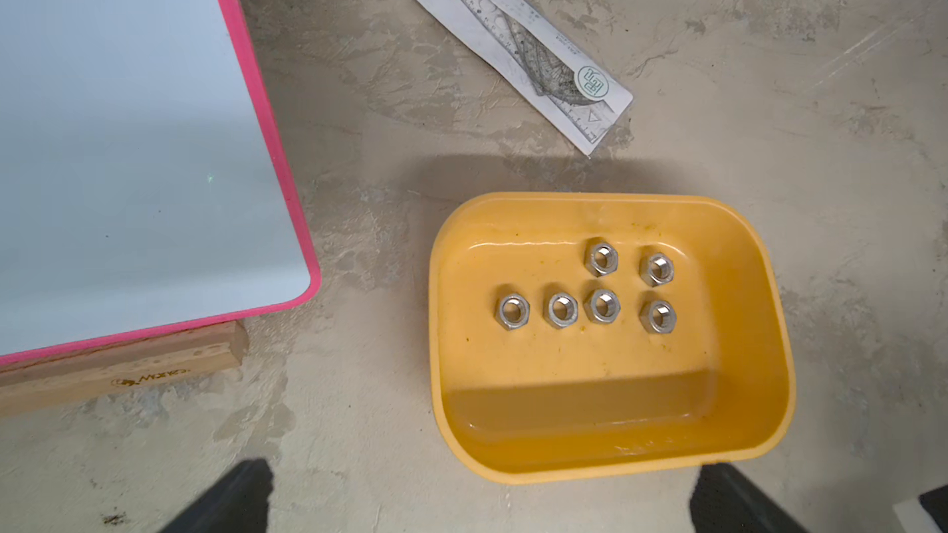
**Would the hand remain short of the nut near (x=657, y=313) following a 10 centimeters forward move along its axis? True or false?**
true

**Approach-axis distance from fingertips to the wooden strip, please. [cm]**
10.1

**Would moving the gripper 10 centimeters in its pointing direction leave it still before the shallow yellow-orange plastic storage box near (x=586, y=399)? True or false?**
true

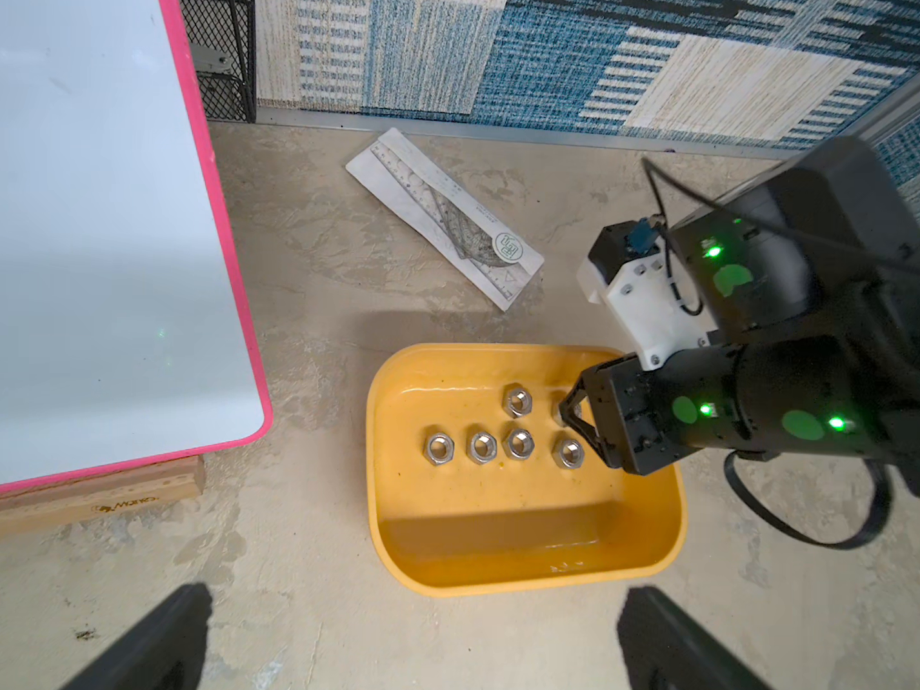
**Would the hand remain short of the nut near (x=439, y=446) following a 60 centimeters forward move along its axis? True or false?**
false

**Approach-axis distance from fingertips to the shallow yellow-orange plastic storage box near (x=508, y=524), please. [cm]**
20.1

